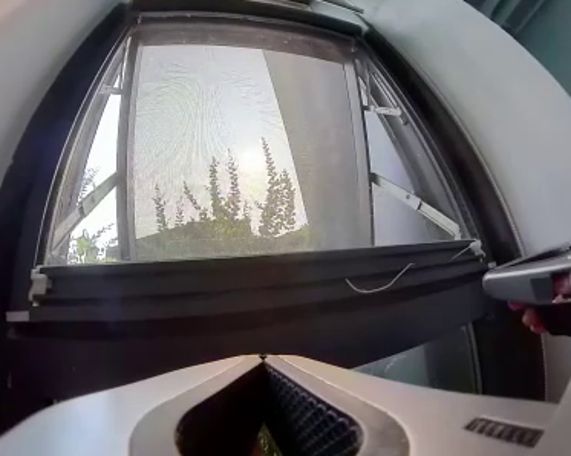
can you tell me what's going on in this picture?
it's a close view of a propped-open window with a fine mesh screen and dark frame, plants and bright sky outside, a pale gripper at the bottom, and a hand by a grey object on the right.
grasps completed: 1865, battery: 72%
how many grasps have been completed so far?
1865 grasps have been completed.
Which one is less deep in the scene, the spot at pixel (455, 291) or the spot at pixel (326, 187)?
the spot at pixel (455, 291)
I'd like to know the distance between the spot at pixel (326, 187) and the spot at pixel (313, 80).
about 35.2 cm
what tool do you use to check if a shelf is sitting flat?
a spirit level
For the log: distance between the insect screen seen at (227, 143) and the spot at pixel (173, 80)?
about 23.9 cm
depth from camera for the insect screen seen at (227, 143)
about 58.0 cm
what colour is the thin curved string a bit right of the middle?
the string is white.
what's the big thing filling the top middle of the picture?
it's a window with a mesh screen across it.
